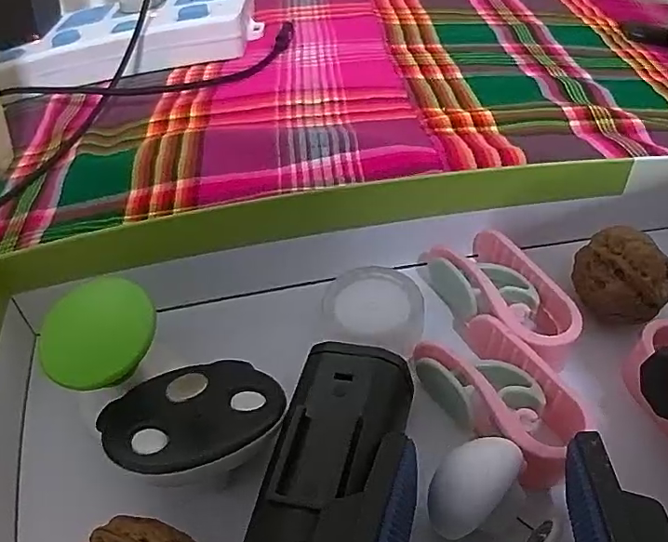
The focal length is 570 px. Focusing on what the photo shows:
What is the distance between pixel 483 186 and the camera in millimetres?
160

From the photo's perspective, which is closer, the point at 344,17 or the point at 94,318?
the point at 94,318

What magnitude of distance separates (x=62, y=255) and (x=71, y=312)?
2.3 cm

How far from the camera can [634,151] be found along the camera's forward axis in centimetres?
22.1

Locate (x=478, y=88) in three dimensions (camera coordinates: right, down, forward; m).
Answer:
(0.069, -0.092, 0.271)

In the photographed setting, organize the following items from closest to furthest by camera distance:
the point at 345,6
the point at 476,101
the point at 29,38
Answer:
the point at 476,101
the point at 29,38
the point at 345,6

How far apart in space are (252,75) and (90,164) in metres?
0.099

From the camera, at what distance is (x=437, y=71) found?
284mm

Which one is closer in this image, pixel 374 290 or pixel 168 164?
pixel 374 290

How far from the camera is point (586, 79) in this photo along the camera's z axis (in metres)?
0.281

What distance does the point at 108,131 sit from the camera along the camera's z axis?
0.261 metres

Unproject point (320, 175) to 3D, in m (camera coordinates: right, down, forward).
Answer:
(-0.006, -0.037, 0.220)

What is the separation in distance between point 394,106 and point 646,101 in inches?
5.39

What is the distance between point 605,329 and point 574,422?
4.8 centimetres

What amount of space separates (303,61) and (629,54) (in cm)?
20.2

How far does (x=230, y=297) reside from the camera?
17.3cm

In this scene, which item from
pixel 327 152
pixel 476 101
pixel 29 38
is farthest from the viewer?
pixel 29 38

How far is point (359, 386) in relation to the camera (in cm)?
12.9

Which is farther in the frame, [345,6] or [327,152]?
[345,6]

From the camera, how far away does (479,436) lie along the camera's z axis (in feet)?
0.424

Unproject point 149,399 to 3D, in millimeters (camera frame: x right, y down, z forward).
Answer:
(-46, 29, 131)

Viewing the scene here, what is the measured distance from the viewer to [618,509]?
3.10 inches

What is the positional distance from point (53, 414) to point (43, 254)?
45 mm
